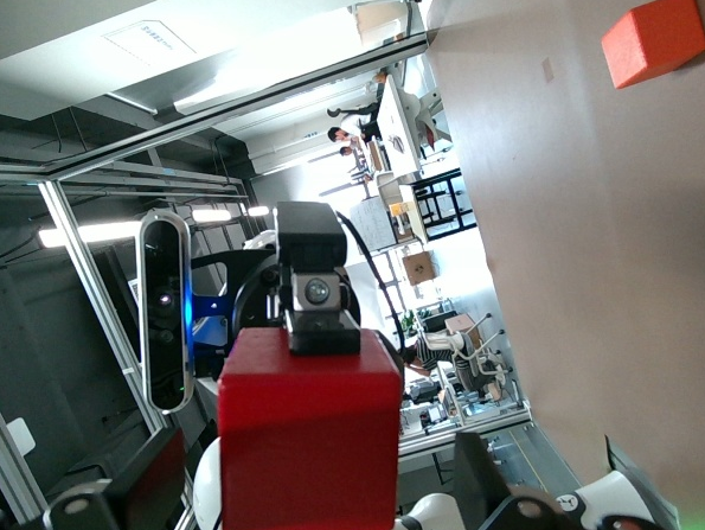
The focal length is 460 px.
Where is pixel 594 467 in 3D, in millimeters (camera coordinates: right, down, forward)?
(504, 423, 938)

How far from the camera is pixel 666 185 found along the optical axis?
0.454 m

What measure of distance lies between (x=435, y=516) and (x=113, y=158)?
1.226 m

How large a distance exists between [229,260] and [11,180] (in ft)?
4.219

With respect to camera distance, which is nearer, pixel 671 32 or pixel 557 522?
pixel 557 522

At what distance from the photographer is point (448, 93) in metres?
1.206

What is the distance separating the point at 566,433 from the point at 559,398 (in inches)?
3.66

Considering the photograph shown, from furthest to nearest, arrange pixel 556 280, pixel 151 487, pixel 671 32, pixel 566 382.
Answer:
1. pixel 566 382
2. pixel 556 280
3. pixel 671 32
4. pixel 151 487

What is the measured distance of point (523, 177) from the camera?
852 mm

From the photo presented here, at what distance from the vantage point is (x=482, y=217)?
1.270 m

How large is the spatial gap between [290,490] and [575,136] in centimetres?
61.7

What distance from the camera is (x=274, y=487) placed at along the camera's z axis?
5.08 inches

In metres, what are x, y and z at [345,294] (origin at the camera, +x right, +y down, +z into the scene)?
(-0.003, 0.011, 0.177)

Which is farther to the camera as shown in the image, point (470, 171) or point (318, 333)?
point (470, 171)

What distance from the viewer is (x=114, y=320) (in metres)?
1.439

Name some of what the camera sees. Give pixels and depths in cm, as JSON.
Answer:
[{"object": "block", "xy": [311, 434], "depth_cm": 12.7}]

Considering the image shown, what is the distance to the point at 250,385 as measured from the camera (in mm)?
123

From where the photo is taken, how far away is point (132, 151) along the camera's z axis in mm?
1298
